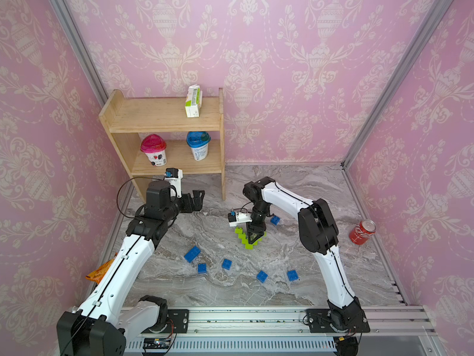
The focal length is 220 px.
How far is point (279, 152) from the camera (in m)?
1.203
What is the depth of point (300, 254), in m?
0.907
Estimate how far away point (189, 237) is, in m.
0.954
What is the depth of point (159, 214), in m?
0.580
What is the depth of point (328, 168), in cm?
121.2
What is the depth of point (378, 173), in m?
1.008
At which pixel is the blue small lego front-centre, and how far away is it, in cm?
(262, 276), 83.4 cm
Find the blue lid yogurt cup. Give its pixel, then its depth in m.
(199, 141), 0.878 m
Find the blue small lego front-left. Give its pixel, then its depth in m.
(201, 268), 0.855 m
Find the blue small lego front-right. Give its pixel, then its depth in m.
(293, 276), 0.835 m
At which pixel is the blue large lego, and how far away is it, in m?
(194, 251), 0.900 m
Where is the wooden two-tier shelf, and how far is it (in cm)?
(125, 127), 74.0 cm
